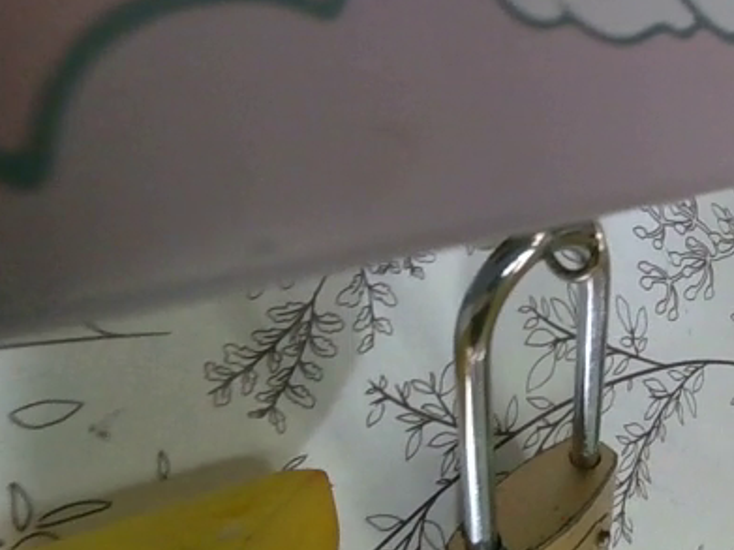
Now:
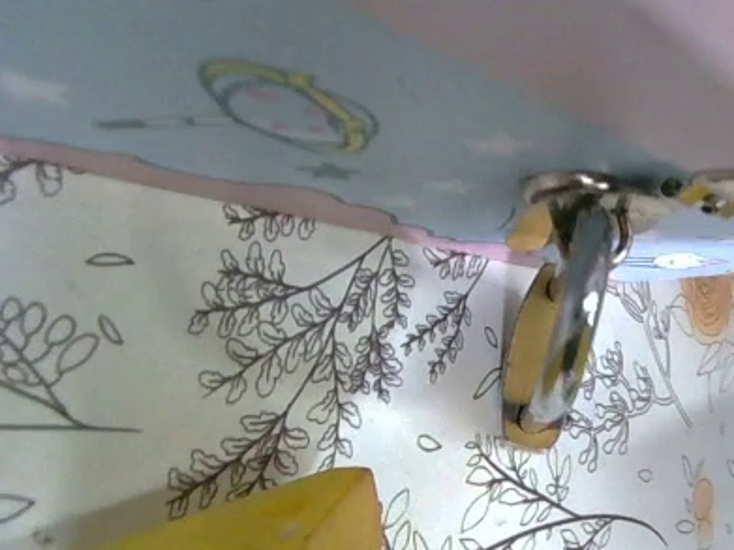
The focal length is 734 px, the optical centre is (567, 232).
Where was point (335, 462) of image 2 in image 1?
[375, 340]
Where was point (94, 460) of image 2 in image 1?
[130, 363]
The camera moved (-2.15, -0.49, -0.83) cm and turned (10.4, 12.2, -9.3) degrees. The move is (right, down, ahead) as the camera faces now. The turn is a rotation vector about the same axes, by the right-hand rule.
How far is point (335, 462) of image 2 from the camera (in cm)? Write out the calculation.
Same point in image 1: (375, 340)
Lens distortion: small
Without the rotation = (375, 340) rotated by (-10.4, -12.2, 9.3) degrees = (153, 446)
Disparity in x = 153 - 335 = -182 px
Pixels from centre = 153 - 567 = -414 px
Depth = (focal length * move right - pixels from centre * move ahead) / disparity = (734 * (-2.15) - (-414) * (-0.83)) / (-182) = (-1578.1 - 343.62) / (-182) = -1921.72 / (-182) = 10.6 cm
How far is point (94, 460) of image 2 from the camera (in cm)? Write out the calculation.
Same point in image 1: (130, 363)
Lens distortion: small
Without the rotation = (130, 363) rotated by (-10.4, -12.2, 9.3) degrees = (-178, 439)
Disparity in x = -178 - 94 = -272 px
Pixels from centre = -178 - 567 = -745 px
Depth = (focal length * move right - pixels from centre * move ahead) / disparity = (734 * (-2.15) - (-745) * (-0.83)) / (-272) = (-1578.1 - 618.35) / (-272) = -2196.45 / (-272) = 8.1 cm
